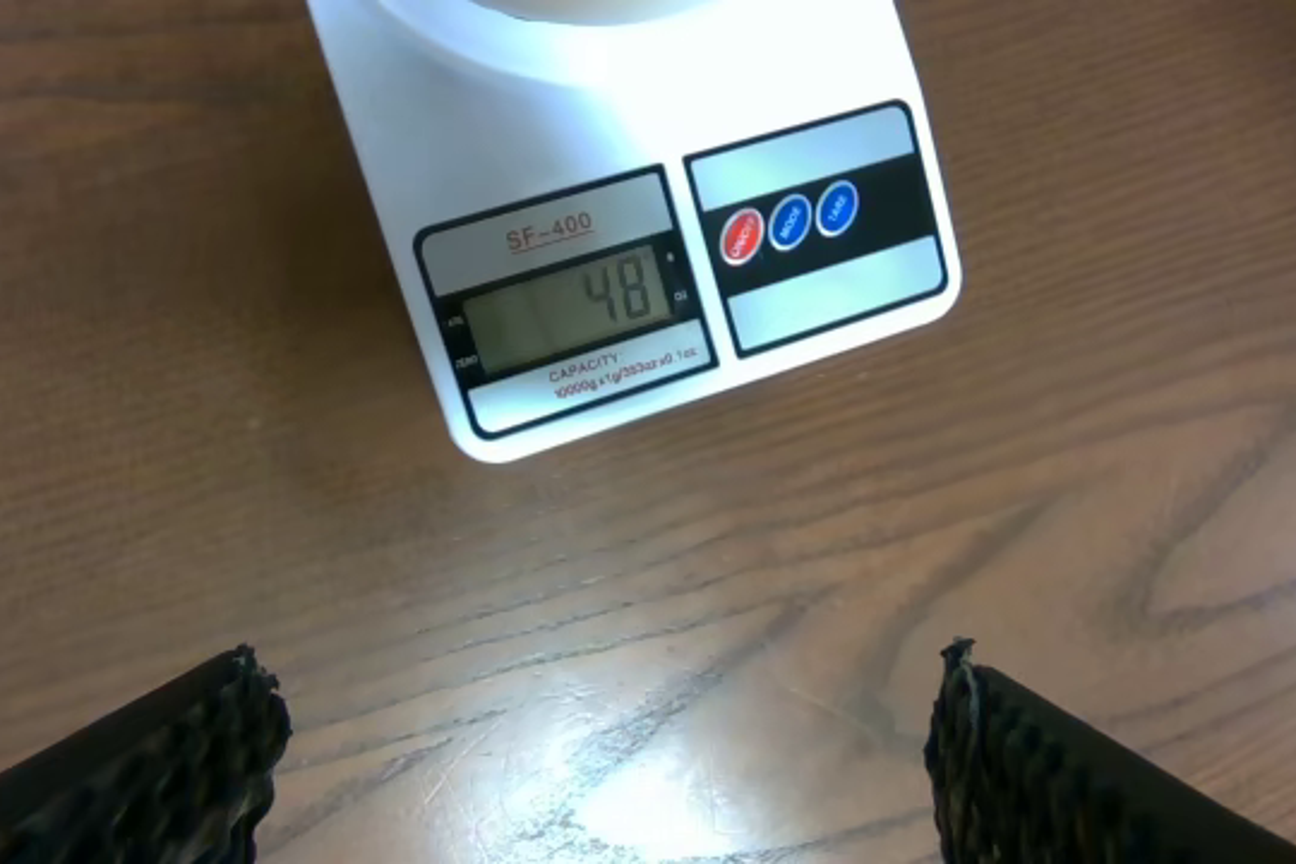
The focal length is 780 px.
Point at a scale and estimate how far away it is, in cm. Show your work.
Position in the image: (560, 147)
Edges: (386, 238), (913, 66)
Size in pixels = sqrt((913 - 386)^2 + (238 - 66)^2) = 554 px
True size ≈ 15.1 cm
Distance from the camera = focal length * true size / size in pixels = 780 * 15.1 / 554 = 21.3 cm
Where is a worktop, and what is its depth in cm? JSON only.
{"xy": [56, 363], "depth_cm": 19.6}
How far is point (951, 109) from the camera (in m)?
0.242
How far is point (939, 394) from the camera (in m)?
0.238
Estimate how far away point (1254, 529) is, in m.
0.256
